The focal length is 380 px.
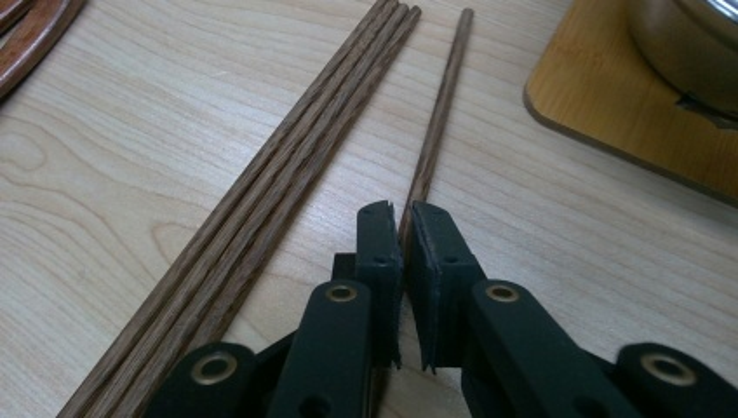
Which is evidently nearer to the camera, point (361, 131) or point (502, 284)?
point (502, 284)

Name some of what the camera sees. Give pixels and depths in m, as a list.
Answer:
- single chopstick (441,108): 0.134 m

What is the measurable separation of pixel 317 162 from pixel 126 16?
4.53 inches

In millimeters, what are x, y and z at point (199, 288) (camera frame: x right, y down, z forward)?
(-51, 24, 114)

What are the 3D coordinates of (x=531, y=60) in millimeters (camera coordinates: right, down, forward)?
(61, -55, 140)

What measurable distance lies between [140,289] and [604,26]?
185 mm

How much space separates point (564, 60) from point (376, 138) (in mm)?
73

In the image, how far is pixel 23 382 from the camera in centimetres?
11.1

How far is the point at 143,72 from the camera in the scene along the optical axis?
0.149 m

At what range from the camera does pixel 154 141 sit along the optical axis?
13.7 centimetres

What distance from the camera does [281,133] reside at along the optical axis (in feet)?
0.431

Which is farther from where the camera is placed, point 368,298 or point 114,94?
point 114,94

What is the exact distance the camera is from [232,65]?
0.147 m

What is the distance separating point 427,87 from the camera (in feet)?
0.454

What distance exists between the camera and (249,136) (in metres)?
0.135

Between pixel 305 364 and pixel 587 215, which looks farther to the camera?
pixel 587 215

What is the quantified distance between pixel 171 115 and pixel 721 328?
0.619 ft

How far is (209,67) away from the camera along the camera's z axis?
0.485 feet
